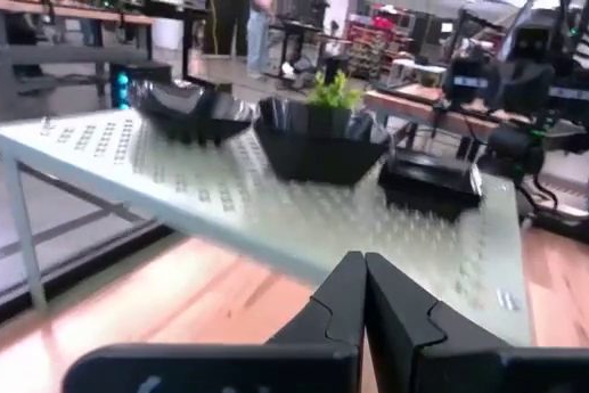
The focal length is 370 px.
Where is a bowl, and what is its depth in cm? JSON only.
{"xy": [324, 142], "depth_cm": 23.2}
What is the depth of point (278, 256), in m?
0.175
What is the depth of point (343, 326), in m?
0.063
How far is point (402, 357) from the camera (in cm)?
6.7
